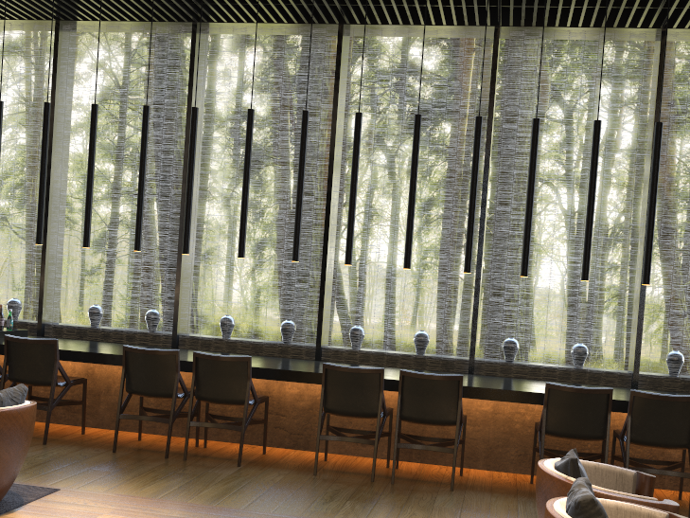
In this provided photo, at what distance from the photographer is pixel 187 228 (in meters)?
7.26

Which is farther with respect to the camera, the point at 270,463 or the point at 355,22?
the point at 355,22

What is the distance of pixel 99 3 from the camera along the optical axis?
8.27 m

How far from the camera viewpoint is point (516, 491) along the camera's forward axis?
5967 mm

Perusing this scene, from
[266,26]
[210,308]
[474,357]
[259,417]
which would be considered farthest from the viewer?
[210,308]

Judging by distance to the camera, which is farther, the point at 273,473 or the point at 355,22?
the point at 355,22

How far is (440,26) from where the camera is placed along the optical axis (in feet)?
26.7

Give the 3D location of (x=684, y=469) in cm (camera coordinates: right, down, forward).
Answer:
(263, 163, 637)

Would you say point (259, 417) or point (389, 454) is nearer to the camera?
point (389, 454)

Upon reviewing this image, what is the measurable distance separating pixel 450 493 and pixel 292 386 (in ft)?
5.87

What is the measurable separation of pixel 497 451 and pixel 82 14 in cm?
588

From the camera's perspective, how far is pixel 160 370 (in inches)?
253

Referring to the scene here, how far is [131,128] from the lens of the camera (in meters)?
8.74

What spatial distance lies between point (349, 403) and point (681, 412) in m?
2.32

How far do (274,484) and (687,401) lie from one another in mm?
2892

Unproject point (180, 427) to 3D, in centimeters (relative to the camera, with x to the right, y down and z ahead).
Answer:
(-142, 146, 717)

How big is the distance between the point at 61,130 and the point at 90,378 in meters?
3.01

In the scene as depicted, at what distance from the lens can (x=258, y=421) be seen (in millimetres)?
6616

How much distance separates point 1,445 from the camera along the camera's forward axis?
4.48m

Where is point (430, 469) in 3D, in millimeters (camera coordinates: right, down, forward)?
(677, 1669, 6554)

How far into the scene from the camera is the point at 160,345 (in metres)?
8.58

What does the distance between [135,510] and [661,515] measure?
294 cm

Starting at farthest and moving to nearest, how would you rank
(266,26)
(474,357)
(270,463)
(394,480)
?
(266,26) > (474,357) > (270,463) > (394,480)
